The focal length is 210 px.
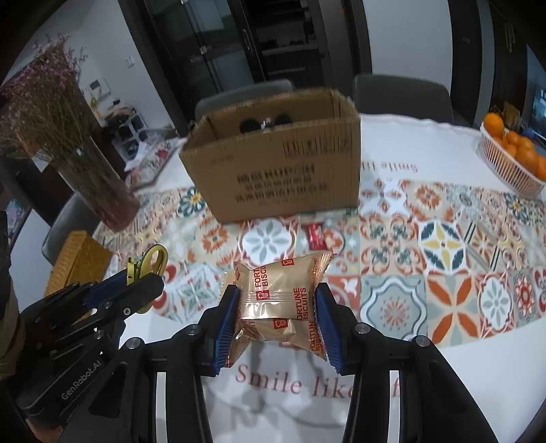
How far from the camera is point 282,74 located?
8.315 ft

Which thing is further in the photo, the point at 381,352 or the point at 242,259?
the point at 242,259

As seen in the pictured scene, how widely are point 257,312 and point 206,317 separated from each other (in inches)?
1.09

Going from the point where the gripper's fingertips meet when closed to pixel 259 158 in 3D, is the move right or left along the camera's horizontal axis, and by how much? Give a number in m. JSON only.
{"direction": "left", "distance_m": 0.022}

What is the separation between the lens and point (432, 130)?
415mm

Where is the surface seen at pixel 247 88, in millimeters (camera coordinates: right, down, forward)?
(-94, -481, 564)

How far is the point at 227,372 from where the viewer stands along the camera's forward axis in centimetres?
21.9

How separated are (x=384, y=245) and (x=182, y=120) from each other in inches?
73.66

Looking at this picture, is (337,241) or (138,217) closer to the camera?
(337,241)

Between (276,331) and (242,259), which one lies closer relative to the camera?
(276,331)

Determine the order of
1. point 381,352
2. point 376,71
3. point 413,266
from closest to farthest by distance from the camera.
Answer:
point 381,352 → point 413,266 → point 376,71

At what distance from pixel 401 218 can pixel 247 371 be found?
31.0cm

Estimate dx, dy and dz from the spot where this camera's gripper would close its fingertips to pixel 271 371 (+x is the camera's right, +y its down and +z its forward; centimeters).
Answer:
(-0.7, 12.5, 8.2)

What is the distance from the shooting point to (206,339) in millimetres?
74

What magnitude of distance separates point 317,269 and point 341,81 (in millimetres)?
1660

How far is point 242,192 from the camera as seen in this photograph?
0.29 m

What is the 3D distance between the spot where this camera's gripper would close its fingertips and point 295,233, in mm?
196

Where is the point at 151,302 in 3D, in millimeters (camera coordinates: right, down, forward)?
(-89, 48, 125)

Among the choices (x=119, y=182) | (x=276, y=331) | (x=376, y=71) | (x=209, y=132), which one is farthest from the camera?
(x=376, y=71)

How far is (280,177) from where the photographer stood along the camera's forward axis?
0.27m

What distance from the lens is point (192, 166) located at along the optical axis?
0.26 m

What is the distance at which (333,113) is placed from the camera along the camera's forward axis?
0.32 meters

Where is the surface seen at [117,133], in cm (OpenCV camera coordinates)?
(-142.0, -91.1, 132.2)

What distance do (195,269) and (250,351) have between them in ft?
0.53

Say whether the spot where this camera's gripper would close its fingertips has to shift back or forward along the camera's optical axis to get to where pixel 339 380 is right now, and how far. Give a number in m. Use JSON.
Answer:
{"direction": "forward", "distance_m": 0.059}

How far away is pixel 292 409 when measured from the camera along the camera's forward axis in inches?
7.02

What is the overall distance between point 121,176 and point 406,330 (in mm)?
2279
